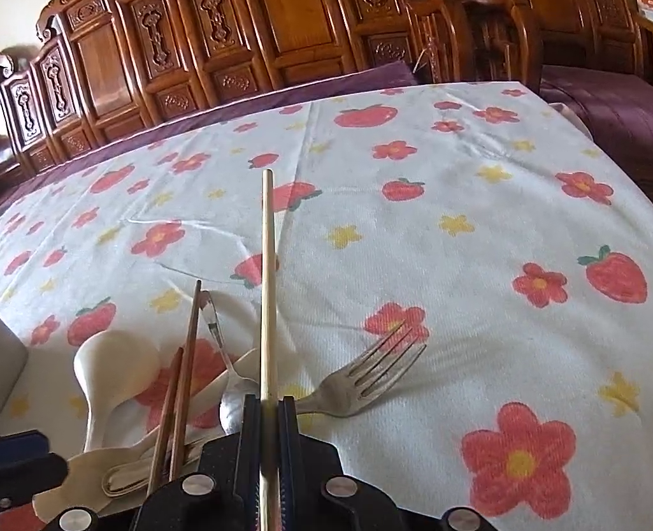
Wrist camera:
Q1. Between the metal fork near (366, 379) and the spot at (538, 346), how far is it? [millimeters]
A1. 94

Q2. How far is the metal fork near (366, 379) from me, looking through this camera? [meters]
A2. 0.188

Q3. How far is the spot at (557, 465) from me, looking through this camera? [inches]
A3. 5.3

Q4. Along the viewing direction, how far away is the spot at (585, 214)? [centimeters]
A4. 25.3

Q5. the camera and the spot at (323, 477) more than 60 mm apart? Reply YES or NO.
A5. YES

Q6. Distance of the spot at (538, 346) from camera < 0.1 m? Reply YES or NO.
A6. NO

